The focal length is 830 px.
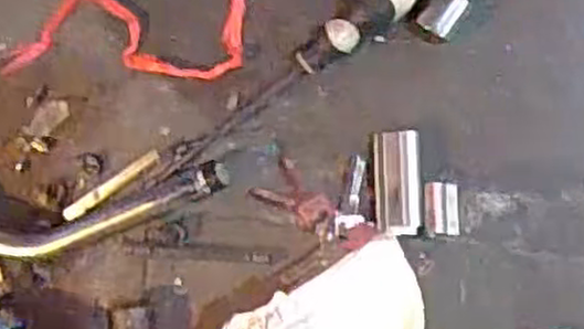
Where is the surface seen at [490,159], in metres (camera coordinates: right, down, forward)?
(0.138, -0.003, 0.569)

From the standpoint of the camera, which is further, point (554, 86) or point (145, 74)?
point (145, 74)

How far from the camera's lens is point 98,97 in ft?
2.098

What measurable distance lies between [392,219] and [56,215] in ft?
0.884

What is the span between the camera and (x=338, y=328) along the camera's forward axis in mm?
515

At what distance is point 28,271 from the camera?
669 mm

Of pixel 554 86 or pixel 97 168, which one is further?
pixel 97 168

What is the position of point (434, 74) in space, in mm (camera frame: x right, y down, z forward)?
(100, -63, 574)

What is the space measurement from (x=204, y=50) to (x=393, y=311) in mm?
235

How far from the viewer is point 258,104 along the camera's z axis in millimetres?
602

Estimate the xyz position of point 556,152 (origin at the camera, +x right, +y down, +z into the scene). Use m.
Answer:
(0.182, -0.008, 0.560)

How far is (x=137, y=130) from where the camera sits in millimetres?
624

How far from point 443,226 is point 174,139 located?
206mm

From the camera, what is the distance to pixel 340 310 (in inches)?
20.32

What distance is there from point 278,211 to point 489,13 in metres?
0.205

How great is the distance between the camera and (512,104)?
1.851 ft

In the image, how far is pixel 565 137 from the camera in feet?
1.836

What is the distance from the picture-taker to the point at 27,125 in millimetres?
659

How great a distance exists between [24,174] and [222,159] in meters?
0.164

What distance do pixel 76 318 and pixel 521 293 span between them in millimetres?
345

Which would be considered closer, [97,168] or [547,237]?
[547,237]
